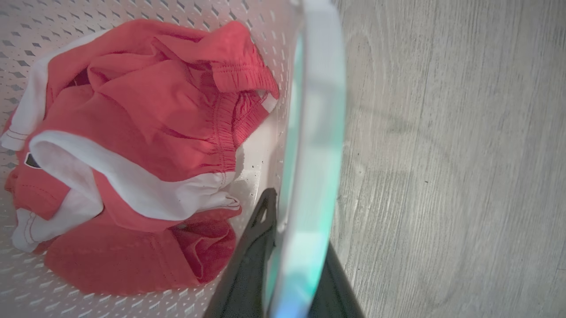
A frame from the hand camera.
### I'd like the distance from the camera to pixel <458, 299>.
approximately 225 mm

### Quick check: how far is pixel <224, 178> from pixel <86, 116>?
approximately 99 mm

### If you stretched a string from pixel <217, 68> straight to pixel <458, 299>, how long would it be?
approximately 329 mm

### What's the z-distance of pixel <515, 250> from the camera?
approximately 218 mm

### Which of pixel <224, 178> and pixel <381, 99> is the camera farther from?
pixel <381, 99>

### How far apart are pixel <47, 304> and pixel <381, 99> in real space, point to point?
approximately 319 mm

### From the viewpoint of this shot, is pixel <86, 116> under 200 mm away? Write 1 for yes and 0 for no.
1

